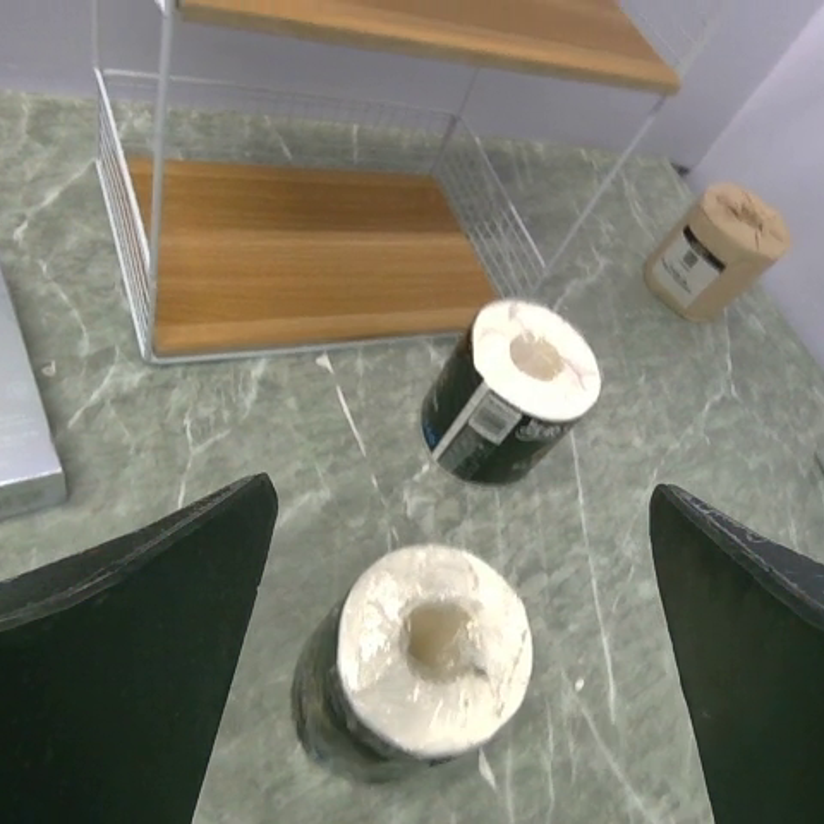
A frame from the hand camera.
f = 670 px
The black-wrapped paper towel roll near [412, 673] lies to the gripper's left.
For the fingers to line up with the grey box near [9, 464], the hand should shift 240 millimetres to the left.
